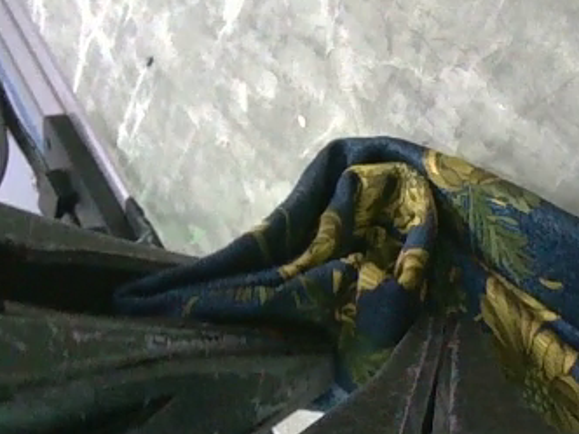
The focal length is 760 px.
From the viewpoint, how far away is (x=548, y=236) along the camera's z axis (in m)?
0.13

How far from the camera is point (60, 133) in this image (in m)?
0.40

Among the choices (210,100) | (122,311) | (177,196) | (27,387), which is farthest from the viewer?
(177,196)

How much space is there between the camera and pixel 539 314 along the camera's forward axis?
130mm

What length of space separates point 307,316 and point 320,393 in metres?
0.02

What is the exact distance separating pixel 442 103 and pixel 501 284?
4.3 centimetres

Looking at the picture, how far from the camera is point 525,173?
0.458ft

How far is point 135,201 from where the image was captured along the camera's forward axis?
0.35m

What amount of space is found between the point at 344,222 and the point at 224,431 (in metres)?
0.04

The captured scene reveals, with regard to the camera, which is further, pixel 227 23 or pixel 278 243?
pixel 227 23

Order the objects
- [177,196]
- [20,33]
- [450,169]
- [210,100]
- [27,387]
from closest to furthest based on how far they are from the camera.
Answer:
[27,387] → [450,169] → [210,100] → [177,196] → [20,33]

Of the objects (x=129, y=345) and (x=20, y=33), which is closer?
(x=129, y=345)

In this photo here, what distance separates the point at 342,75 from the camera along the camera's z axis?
0.621 ft

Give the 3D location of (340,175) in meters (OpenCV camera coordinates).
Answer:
(0.011, -0.009, 0.158)

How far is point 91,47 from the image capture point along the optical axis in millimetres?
362

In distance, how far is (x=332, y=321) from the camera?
0.462 feet

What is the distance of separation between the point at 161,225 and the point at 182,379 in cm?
20.6

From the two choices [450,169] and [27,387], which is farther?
[450,169]

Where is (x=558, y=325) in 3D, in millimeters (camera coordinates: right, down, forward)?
(47, 19, 126)

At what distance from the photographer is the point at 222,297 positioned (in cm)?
13.3

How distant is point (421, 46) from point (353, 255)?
5.0 cm

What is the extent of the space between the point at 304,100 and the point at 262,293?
85mm

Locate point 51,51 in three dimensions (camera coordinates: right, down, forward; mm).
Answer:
(-115, -82, 420)
